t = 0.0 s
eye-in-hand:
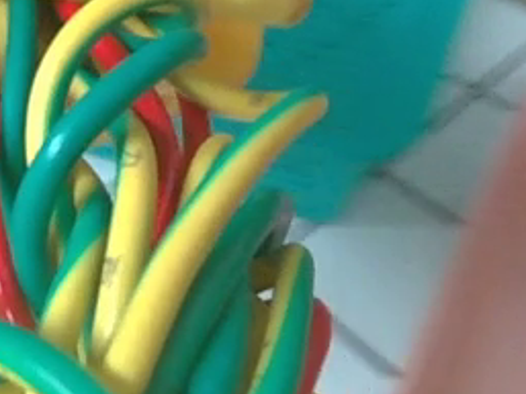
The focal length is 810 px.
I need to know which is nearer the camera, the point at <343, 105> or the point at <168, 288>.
That would be the point at <168, 288>.

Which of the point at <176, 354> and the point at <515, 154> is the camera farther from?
The point at <515, 154> is farther.

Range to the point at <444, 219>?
488 millimetres, roughly.

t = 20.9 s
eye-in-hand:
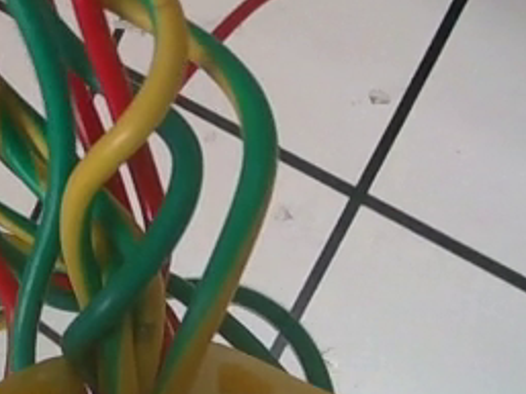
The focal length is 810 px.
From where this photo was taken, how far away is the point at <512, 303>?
254 millimetres from the camera.

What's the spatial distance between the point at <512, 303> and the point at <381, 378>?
Straight line: 45 millimetres.

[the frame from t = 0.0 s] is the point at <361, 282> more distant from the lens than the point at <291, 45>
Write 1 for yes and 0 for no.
0

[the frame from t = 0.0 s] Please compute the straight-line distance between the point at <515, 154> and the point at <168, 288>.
It's about 409 millimetres.

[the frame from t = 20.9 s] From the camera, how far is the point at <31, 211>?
Close to 297 millimetres.

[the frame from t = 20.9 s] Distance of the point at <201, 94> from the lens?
275 millimetres or so.

